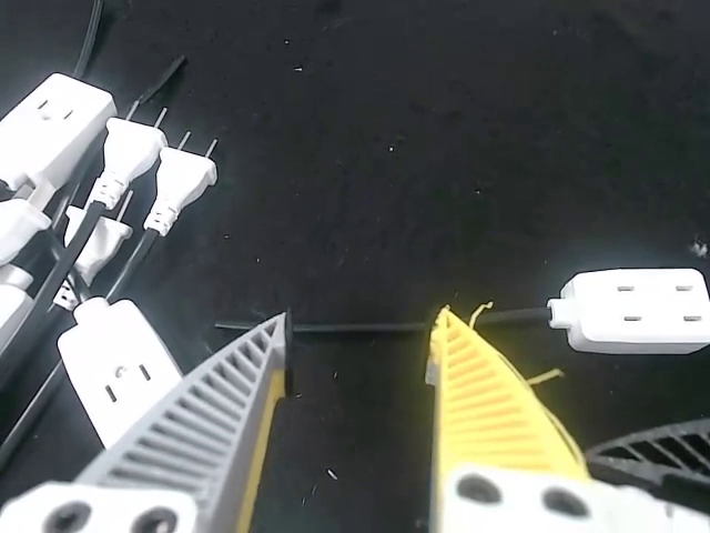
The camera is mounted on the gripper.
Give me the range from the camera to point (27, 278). Around 19.2 cm
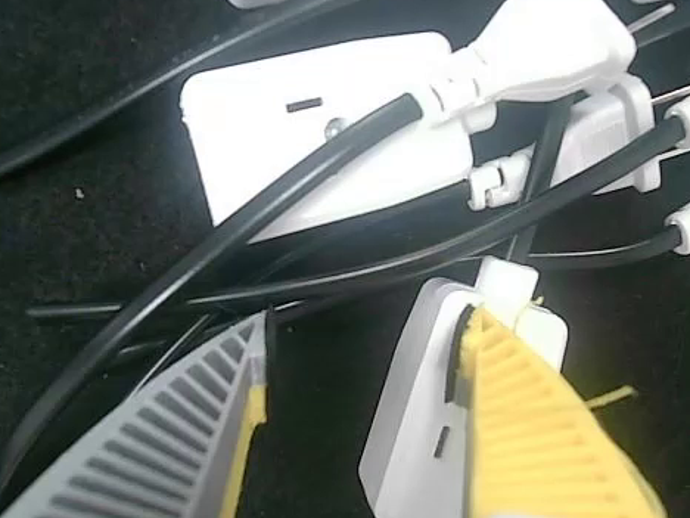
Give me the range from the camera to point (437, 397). Around 13.0 cm
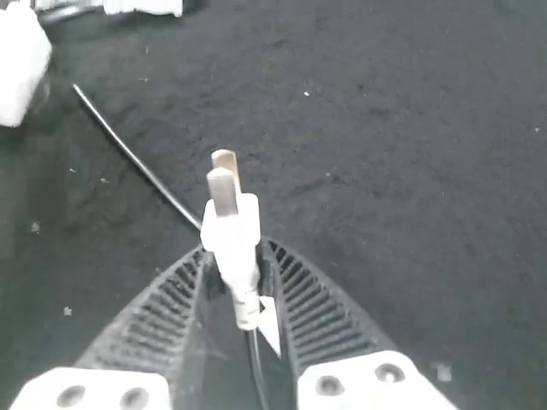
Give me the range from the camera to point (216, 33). Around 20.6 cm
